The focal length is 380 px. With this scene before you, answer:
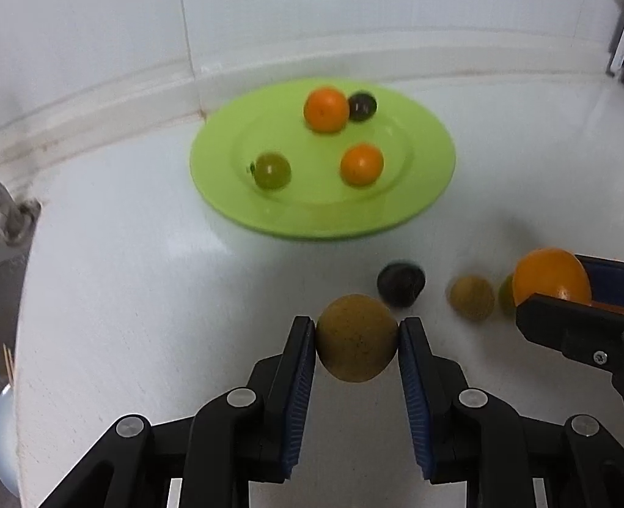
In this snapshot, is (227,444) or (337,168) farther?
(337,168)

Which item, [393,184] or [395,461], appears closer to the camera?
[395,461]

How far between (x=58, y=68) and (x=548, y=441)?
437mm

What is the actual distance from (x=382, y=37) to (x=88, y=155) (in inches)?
13.82

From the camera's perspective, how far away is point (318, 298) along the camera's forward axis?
0.735 feet

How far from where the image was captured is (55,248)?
0.259m

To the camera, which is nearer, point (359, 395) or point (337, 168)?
point (359, 395)

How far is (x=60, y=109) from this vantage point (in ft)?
1.011

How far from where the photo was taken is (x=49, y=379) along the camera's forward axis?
19.0 centimetres

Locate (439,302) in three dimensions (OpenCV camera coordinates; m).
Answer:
(0.077, 0.030, 0.218)

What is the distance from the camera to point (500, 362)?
19.0 centimetres

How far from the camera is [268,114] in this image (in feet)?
1.107

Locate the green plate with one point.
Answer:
(422, 191)

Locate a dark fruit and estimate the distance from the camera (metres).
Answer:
[362,106], 0.319 metres

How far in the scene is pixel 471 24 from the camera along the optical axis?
0.382m

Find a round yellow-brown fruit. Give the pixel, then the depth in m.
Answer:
[356,338], 0.110 m

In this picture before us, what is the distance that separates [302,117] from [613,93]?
53.6 cm

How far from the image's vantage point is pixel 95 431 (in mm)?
172

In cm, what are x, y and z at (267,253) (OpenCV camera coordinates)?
(-3.0, 0.0, 24.7)

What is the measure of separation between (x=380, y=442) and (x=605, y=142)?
0.423 m
